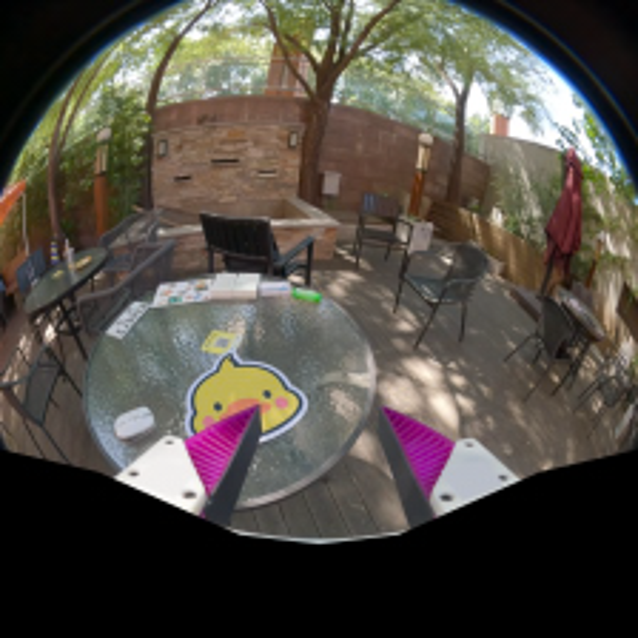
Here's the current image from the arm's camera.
How far away does the point at (440, 485) sit from the point where this was shot? Give it in m. Number only. -> 0.07
I'm checking: the point at (437, 158) further than 9.6 meters from the camera? (yes/no) -> no
From where this photo was taken, how far away is the point at (411, 232)? Give it in m. Number only. -> 2.51
How far apart are the point at (192, 411) and the point at (240, 232) in real space, point to point? Give it in m. Number only. -> 1.01
What's the z-distance of the point at (192, 411) from the camera? Give it in m. Number only. -> 0.42
Checking: how far is the point at (240, 232) from my camera right now? Give it in m. Number only. -> 1.19
